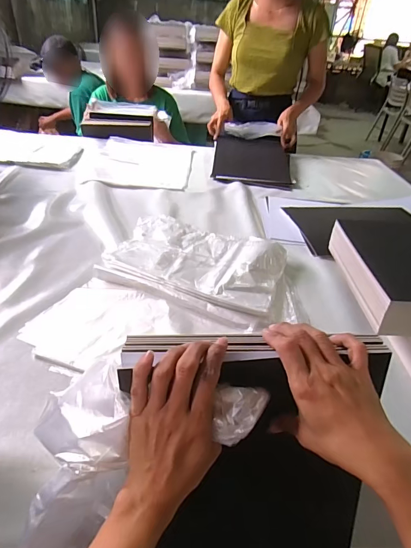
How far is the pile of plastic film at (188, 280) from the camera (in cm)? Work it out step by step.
Edge pixels: (108, 249), (304, 320)
True size ≈ 41.3 cm
Apparent size = sqrt((304 - 108)^2 + (320 - 249)^2) = 208 px
Focal length ≈ 360 px
Depth = focal length * true size / apparent size = 360 * 41.3 / 208 = 71.5 cm
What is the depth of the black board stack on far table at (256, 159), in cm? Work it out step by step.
Edge pixels: (214, 156), (290, 164)
True size ≈ 26.3 cm
Apparent size = sqrt((290 - 214)^2 + (164 - 156)^2) = 76 px
Depth = focal length * true size / apparent size = 360 * 26.3 / 76 = 124.6 cm
